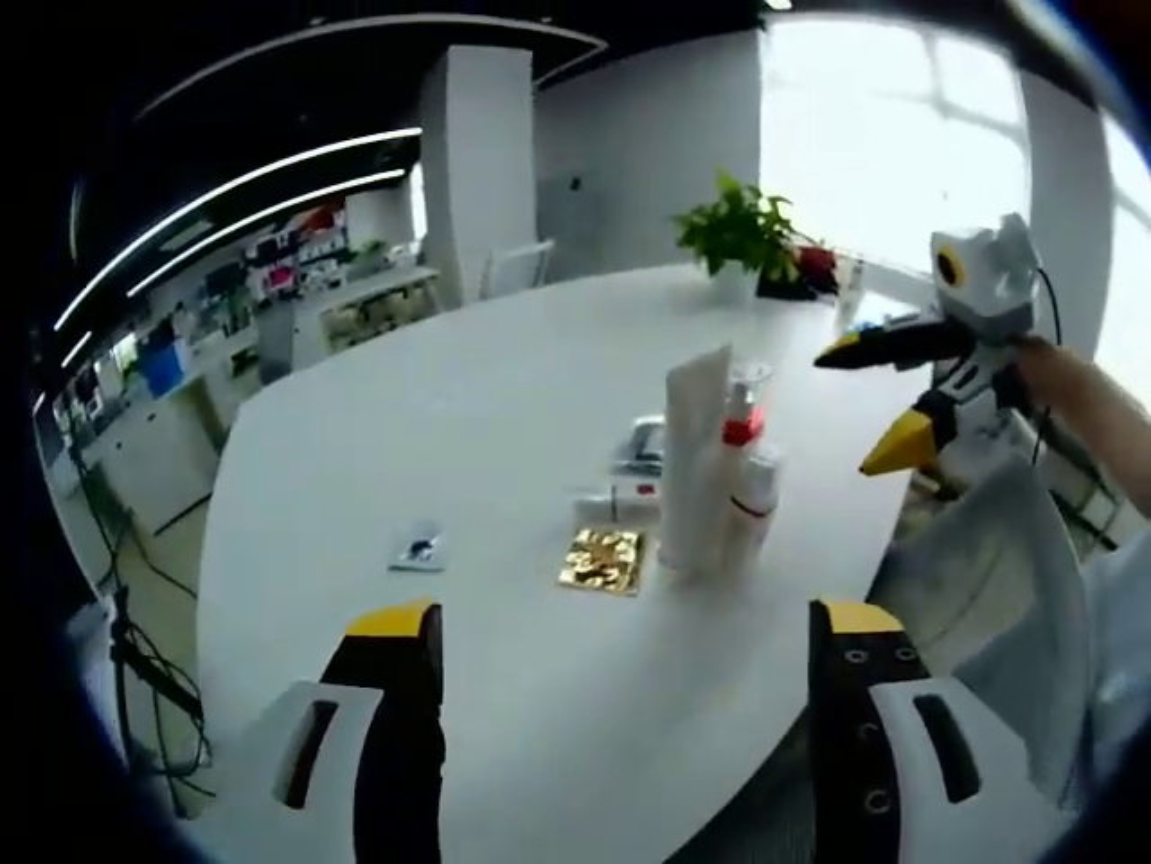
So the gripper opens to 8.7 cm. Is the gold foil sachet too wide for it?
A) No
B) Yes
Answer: A
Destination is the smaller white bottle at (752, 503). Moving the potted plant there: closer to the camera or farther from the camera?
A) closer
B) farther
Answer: A
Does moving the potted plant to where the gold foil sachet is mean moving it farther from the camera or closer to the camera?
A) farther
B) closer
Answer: B
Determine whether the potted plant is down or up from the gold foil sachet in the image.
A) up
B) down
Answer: A
